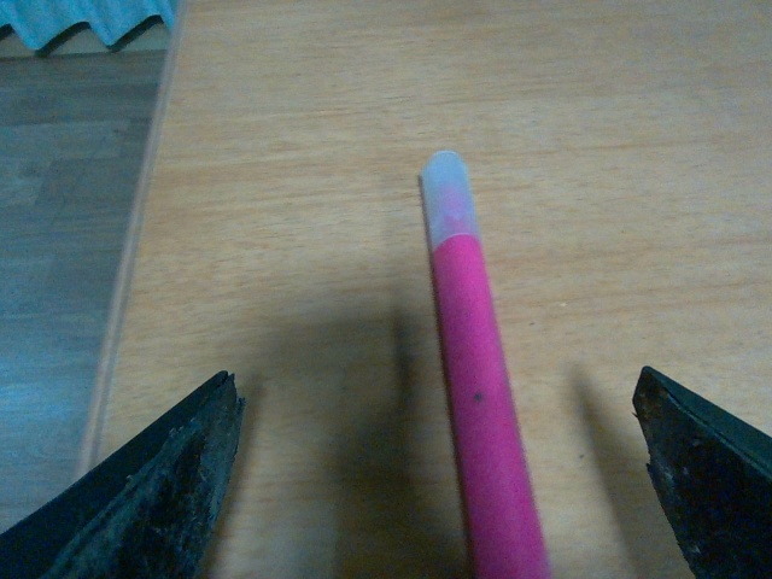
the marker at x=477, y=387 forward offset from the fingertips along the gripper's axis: 1.3 cm.
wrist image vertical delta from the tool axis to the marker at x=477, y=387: 1.2 cm down.
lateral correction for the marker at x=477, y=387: 1.2 cm to the right.
